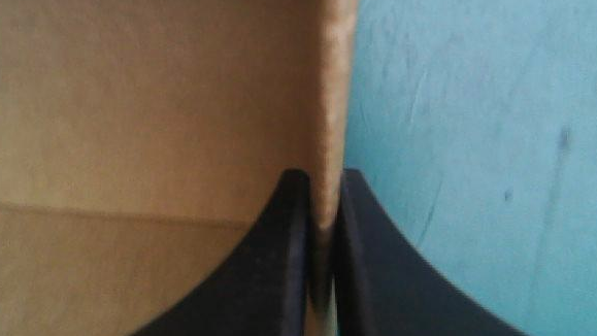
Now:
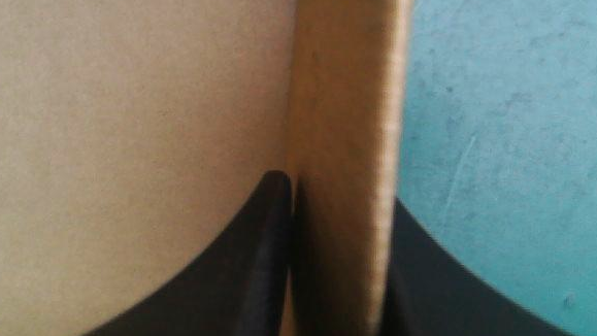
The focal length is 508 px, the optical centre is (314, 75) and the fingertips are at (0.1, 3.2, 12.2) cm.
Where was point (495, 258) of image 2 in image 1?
[449, 162]
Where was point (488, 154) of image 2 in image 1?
[436, 82]
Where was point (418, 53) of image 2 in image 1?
[383, 11]
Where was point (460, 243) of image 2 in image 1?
[423, 153]
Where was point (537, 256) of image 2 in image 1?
[479, 159]
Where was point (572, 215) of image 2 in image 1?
[502, 126]
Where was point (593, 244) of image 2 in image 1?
[519, 148]
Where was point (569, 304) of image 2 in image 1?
[508, 197]
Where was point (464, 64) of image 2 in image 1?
[415, 16]
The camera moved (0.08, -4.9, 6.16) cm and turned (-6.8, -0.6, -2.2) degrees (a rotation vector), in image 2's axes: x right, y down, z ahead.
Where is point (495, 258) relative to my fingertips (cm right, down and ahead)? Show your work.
Same point in image 1: (449, 162)
Lens distortion: small
Without the rotation = (449, 162) rotated by (6.8, 0.6, 2.2) degrees = (451, 106)
Disparity in y = 106 − 258 = -152 px
Pixels from centre = 106 − 75 = 31 px
Depth = (focal length × move down − pixels from centre × move ahead) ÷ disparity = (508 × (-4.9) − 31 × 6.16) ÷ (-152) = (-2489.2 − 190.96) ÷ (-152) = -2680.16 ÷ (-152) = 17.6 cm
Right of the camera = (x − centre x) × depth ÷ focal length = (495 − 314) × 17.6 ÷ 508 = 6.3 cm
Down from the camera = (y − centre y) × depth ÷ focal length = (258 − 75) × 17.6 ÷ 508 = 6.3 cm
Offset = (right, down, depth) − fingertips = (6.3, 6.3, 17.6) − (0.1, 3.2, 12.2) = (6.2, 3.1, 5.4) cm
Between the fingers? no
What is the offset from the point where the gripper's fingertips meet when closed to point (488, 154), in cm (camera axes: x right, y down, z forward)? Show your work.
Same point in image 1: (436, 82)
Lens distortion: small
Without the rotation = (436, 82) rotated by (6.8, 0.6, 2.2) degrees = (443, 26)
Disparity in y = 26 − 154 = -128 px
Pixels from centre = 26 − 75 = -49 px
Depth = (focal length × move down − pixels from centre × move ahead) ÷ disparity = (508 × (-4.9) − (-49) × 6.16) ÷ (-128) = (-2489.2 − (-301.84)) ÷ (-128) = -2187.36 ÷ (-128) = 17.1 cm
Right of the camera = (x − centre x) × depth ÷ focal length = (488 − 314) × 17.1 ÷ 508 = 5.9 cm
Down from the camera = (y − centre y) × depth ÷ focal length = (154 − 75) × 17.1 ÷ 508 = 2.7 cm
Offset = (right, down, depth) − fingertips = (5.9, 2.7, 17.1) − (0.1, 3.2, 12.2) = (5.8, -0.5, 4.9) cm
Between the fingers? no
